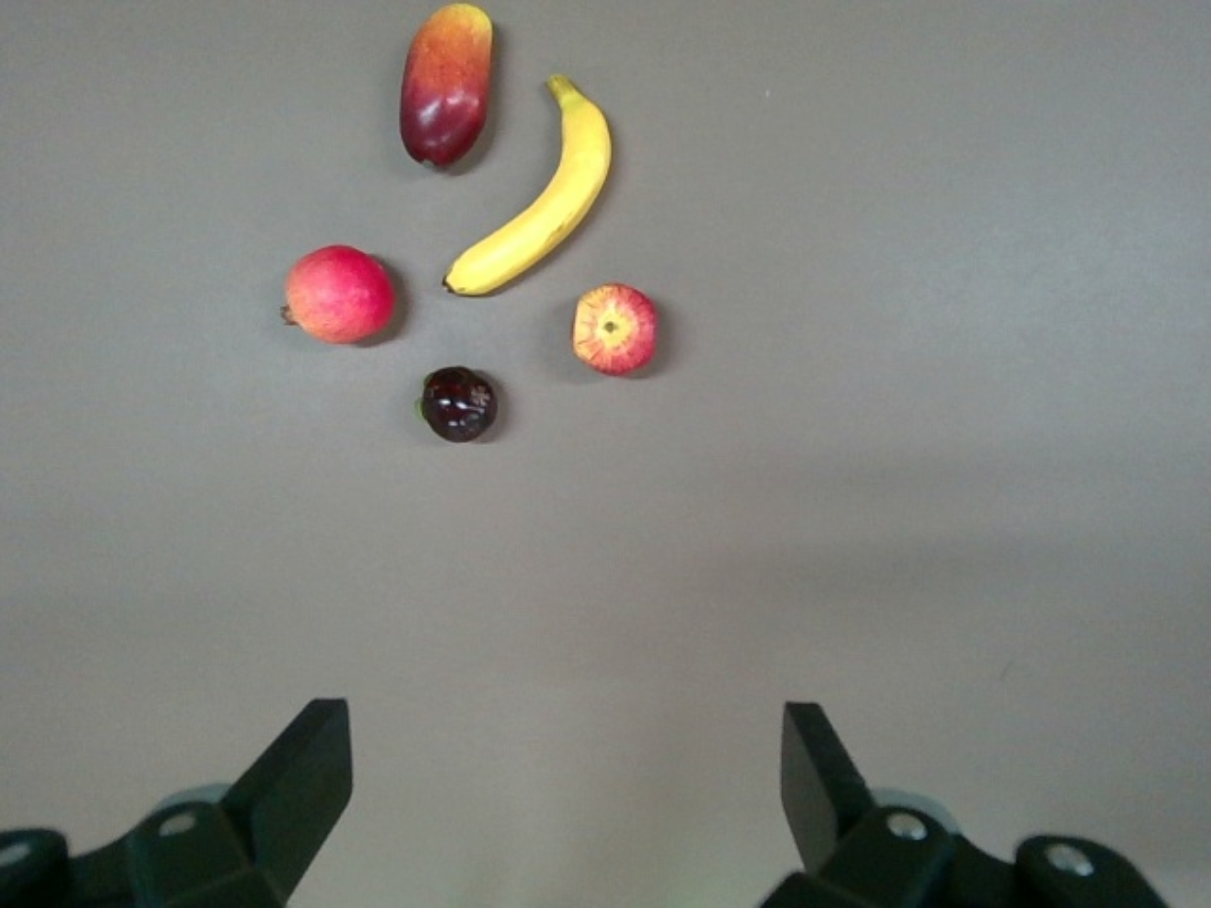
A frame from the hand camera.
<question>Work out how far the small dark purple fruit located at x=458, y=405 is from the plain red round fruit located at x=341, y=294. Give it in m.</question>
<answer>0.121 meters</answer>
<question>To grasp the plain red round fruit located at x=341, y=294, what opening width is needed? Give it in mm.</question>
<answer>79 millimeters</answer>
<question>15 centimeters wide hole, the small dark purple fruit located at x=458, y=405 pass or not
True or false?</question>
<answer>True</answer>
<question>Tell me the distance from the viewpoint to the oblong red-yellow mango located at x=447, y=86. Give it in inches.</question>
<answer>21.3 inches</answer>
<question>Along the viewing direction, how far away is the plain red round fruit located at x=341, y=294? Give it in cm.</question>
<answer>55.2 centimeters</answer>
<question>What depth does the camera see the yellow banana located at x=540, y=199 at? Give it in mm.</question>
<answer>571 millimeters</answer>
